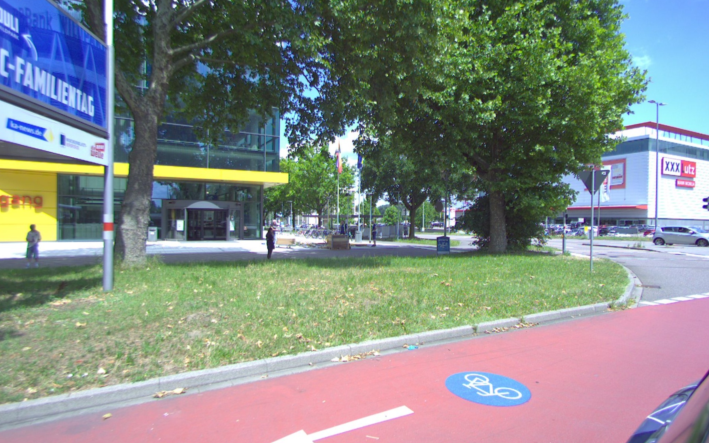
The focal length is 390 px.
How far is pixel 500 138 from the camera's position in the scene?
1797 centimetres

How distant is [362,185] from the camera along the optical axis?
40377mm

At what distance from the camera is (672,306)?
7264 millimetres

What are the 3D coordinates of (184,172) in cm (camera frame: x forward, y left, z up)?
(2703, 1183, 326)

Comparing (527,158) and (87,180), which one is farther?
(87,180)

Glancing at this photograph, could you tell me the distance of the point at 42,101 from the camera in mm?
5263

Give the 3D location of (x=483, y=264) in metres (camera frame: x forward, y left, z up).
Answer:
(11.16, -3.61, -1.17)

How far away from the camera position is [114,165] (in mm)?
7203

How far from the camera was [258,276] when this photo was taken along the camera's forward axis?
919cm

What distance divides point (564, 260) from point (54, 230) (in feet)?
151

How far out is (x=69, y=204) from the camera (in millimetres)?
25562

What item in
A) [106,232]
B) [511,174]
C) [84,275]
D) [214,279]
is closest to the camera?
[106,232]

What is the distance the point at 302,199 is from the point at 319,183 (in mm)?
3814

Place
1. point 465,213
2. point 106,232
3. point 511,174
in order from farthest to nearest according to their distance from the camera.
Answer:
point 465,213 → point 511,174 → point 106,232

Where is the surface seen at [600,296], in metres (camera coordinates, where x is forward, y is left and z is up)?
(7.73, -4.77, -1.39)

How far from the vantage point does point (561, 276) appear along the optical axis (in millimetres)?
9865

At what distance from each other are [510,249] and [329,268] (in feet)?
34.1

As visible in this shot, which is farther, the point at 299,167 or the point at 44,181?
the point at 299,167

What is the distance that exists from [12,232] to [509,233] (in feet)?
94.9

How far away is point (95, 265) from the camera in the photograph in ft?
33.3

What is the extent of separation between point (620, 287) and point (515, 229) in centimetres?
945

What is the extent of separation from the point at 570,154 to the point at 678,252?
1251 cm
